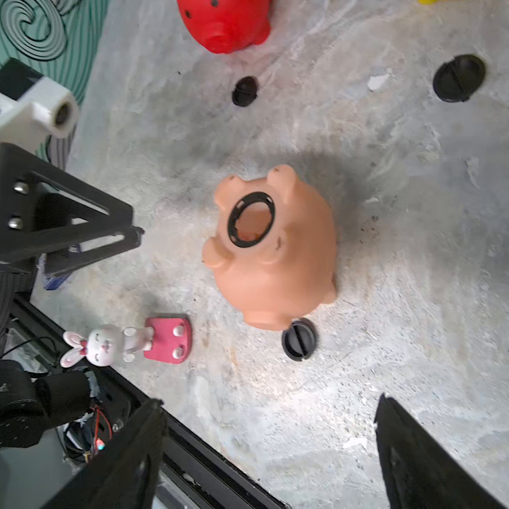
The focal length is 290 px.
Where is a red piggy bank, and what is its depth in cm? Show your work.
Pixel: (228, 25)
Endpoints: (186, 26), (269, 26)
Size in the image = 269 - 186 = 83 px
Real size ≈ 9.7 cm
Depth = focal length · real size / size in the image = 290 · 9.7 / 83 = 33.9 cm
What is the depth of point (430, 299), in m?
0.242
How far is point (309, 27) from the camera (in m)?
0.337
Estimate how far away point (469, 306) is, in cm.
22.9
